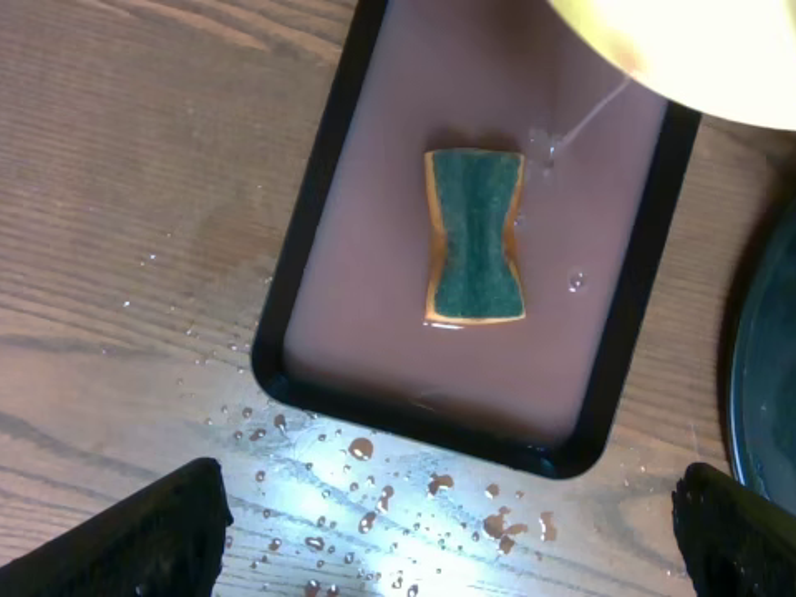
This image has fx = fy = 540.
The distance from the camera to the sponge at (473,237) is 28.4cm.
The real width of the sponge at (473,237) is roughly 4.4cm.
